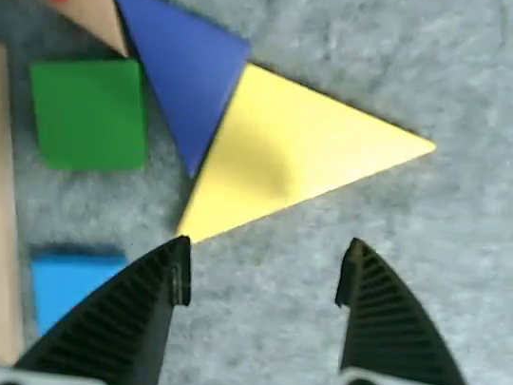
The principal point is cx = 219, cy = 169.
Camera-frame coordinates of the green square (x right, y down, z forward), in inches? [-1.7, -0.9, 5.6]
